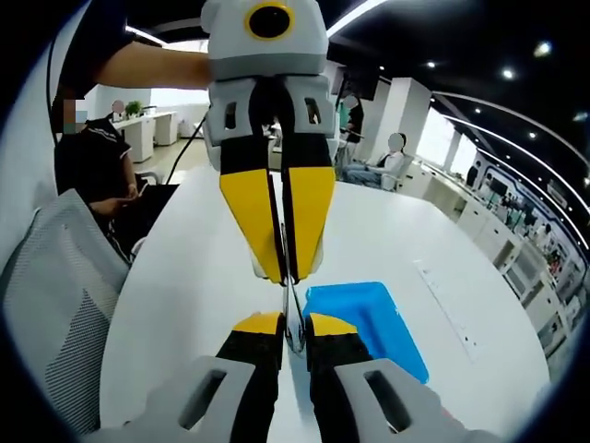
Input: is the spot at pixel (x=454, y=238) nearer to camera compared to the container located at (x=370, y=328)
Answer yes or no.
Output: No
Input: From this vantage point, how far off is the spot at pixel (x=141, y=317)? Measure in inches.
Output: 6.8 inches
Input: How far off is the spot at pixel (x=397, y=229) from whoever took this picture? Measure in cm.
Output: 53.4 centimeters
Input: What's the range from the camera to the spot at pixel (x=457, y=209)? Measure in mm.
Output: 2577 millimeters
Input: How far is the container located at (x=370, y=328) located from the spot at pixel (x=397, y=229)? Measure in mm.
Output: 376 millimeters
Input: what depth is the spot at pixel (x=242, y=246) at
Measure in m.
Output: 0.336 meters
